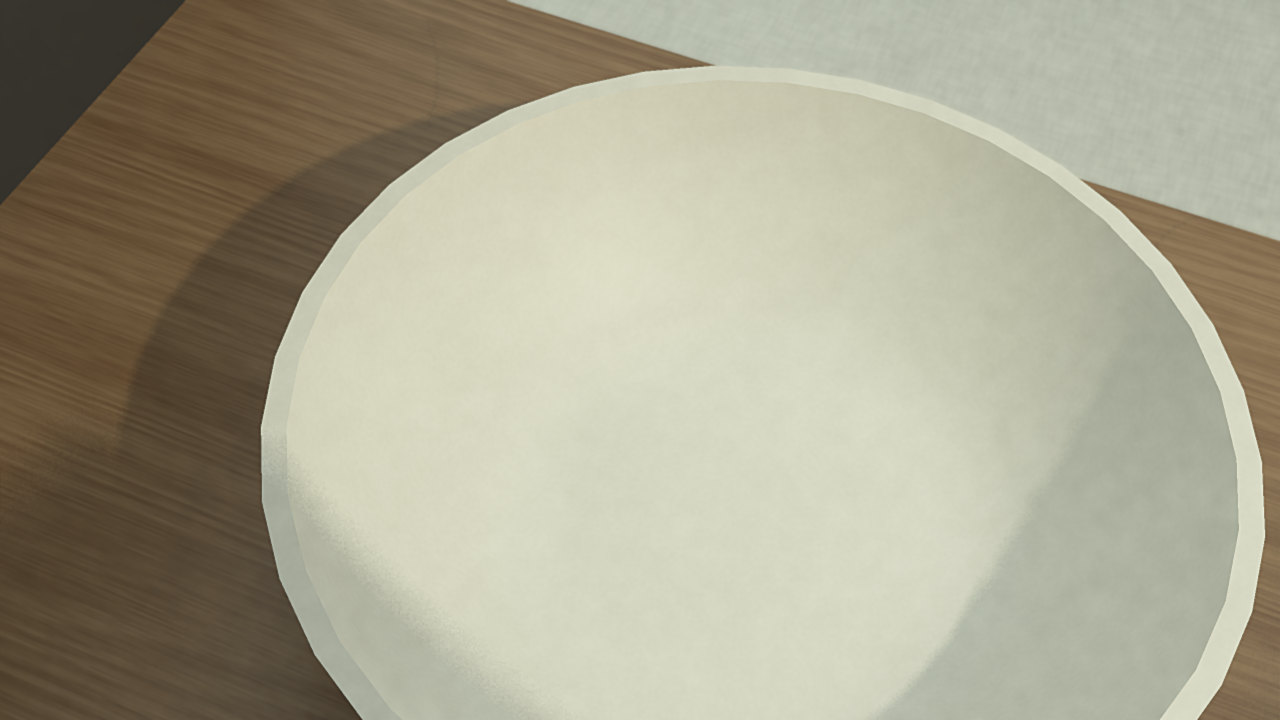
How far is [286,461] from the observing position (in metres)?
0.186

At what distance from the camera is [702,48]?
5.313 ft

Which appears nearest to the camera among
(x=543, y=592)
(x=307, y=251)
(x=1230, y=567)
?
(x=1230, y=567)

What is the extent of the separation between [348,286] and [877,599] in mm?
81

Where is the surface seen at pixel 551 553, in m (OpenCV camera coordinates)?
(-0.012, 0.026, 0.211)

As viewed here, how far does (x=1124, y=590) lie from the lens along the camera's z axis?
0.196 m

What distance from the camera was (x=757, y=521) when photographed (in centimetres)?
21.5

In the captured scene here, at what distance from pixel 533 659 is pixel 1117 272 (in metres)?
0.093

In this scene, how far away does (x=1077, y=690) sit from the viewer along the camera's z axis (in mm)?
188

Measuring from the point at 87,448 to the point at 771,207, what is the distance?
0.344 feet

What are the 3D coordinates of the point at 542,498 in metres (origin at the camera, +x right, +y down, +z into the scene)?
(-0.013, 0.019, 0.216)

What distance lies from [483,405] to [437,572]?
0.028 m

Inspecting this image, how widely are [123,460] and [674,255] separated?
3.32 inches

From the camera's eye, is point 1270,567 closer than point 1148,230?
Yes

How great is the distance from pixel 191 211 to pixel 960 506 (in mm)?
128

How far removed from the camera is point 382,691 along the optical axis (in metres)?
0.170

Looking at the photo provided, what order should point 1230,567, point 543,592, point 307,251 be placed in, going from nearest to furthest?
point 1230,567 → point 543,592 → point 307,251

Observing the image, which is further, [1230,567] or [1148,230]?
[1148,230]

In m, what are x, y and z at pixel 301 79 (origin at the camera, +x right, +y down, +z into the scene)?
(-0.058, -0.048, 0.269)

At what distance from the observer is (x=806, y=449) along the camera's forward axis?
0.222 metres

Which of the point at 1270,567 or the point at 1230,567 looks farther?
the point at 1270,567

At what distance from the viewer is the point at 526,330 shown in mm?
226

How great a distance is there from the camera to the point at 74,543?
0.215 meters
